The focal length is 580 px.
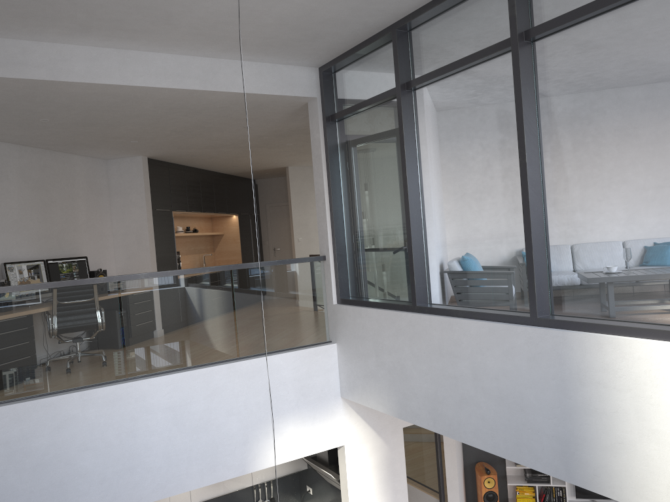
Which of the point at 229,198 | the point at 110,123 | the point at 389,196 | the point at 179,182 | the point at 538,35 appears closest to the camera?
the point at 538,35

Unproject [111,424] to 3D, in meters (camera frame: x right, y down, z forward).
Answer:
(-1.84, 1.43, 4.79)

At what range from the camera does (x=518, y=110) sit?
3752 mm

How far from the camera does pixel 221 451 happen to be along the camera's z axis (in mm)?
5266

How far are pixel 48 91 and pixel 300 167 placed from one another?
6596mm

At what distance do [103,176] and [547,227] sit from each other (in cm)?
689

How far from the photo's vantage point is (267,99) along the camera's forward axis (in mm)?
5780

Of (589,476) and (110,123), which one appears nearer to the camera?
(589,476)

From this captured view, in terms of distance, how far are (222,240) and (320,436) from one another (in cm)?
683

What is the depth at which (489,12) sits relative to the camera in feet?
13.3

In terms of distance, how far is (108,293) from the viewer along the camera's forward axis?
4.90 metres

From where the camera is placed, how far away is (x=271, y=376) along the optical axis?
18.2 feet

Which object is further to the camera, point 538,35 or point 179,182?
point 179,182

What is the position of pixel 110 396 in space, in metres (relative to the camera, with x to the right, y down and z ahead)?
(-1.85, 1.20, 4.79)

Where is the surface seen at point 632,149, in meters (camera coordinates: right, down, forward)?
(1.67, -0.57, 3.25)

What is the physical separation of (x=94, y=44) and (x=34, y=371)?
2678 millimetres

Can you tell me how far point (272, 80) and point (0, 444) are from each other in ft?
12.6

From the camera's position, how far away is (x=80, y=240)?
8.02m

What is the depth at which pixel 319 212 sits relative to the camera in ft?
19.7

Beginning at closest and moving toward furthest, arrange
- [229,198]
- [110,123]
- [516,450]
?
[516,450]
[110,123]
[229,198]

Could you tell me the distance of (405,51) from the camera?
480cm

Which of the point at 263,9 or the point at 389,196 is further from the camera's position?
the point at 389,196

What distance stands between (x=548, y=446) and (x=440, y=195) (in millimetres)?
2011
